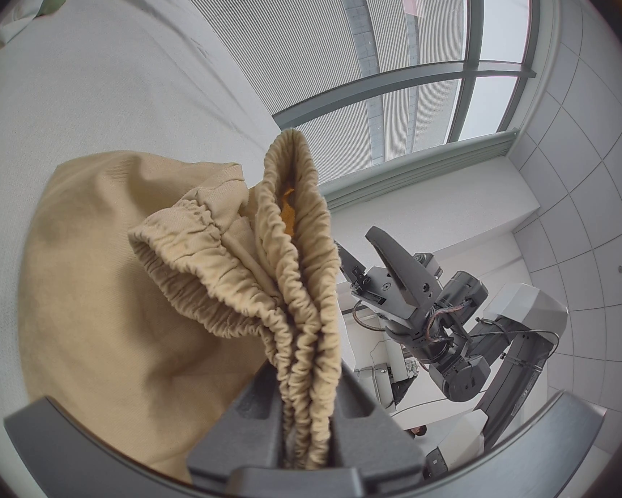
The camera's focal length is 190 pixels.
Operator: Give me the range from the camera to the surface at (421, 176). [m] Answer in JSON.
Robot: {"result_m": 1.730}
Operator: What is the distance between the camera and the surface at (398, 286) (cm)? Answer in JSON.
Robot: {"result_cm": 14.0}
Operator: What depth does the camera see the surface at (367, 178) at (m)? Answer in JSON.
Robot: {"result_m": 1.622}
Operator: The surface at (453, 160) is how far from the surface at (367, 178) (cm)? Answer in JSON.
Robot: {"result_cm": 103.2}
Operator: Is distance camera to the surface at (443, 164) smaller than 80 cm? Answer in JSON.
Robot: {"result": false}
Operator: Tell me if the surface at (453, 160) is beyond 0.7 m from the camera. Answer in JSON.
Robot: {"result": true}
